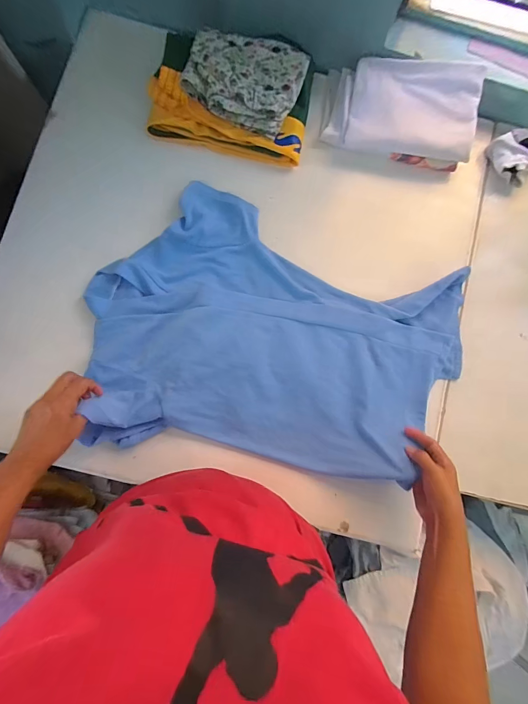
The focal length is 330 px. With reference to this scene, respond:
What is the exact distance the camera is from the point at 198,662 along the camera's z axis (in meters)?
0.190

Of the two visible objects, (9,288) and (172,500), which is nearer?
(172,500)

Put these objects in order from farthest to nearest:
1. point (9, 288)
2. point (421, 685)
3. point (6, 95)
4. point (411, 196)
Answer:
point (6, 95)
point (411, 196)
point (9, 288)
point (421, 685)

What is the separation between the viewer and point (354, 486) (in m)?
0.532

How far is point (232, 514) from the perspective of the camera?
0.348 meters

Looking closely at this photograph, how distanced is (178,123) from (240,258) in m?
0.262

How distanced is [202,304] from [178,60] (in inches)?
16.10

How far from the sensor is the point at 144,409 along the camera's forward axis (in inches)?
19.54

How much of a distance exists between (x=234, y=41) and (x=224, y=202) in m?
0.275

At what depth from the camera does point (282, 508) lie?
418mm

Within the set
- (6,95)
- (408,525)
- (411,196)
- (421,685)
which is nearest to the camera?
(421,685)

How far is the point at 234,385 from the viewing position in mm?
517

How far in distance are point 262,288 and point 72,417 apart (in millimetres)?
335

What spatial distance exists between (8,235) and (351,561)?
2.747ft

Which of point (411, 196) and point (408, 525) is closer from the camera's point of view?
point (408, 525)

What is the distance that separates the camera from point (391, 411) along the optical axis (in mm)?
531

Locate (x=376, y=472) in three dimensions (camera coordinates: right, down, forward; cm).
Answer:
(16.8, 18.0, 49.4)

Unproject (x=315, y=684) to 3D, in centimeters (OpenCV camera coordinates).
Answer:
(3.1, 19.9, 19.8)

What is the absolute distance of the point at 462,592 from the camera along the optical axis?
36.9cm

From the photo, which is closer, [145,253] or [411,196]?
[145,253]

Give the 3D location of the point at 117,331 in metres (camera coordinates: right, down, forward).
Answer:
(-0.232, -0.033, 0.525)

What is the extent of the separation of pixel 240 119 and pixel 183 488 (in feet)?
1.897

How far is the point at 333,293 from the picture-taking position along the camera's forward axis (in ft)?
1.856
